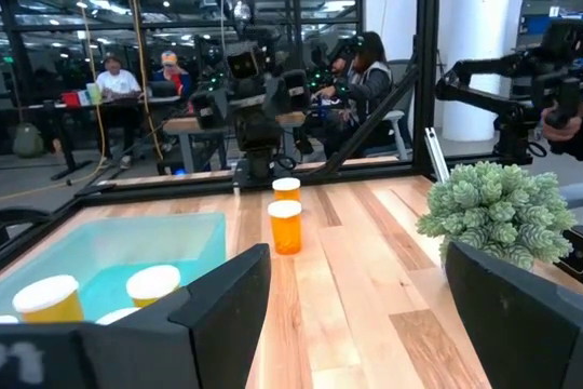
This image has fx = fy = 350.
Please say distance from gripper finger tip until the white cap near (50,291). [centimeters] 33.4 centimeters
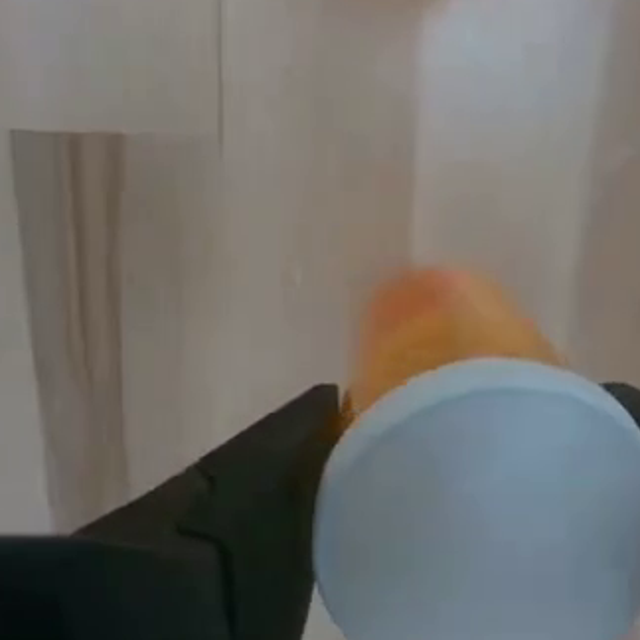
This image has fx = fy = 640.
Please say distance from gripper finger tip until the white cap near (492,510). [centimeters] 2.6 centimeters
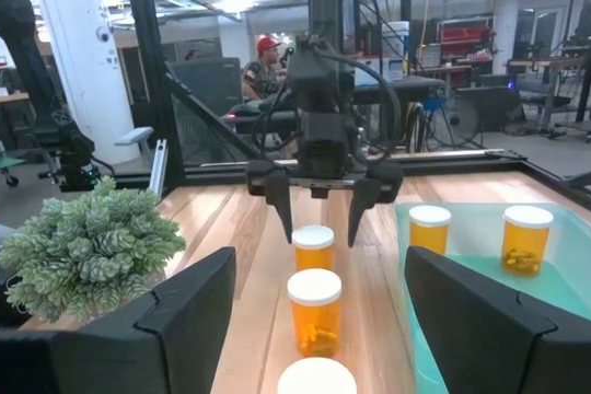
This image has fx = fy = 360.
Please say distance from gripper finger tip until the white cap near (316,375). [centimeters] 13.7 centimeters
